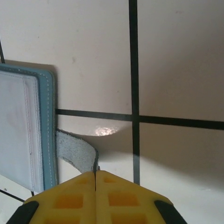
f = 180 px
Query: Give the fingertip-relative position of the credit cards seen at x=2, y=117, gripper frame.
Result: 6.8 centimetres left; 0.9 centimetres up; 5.3 centimetres forward
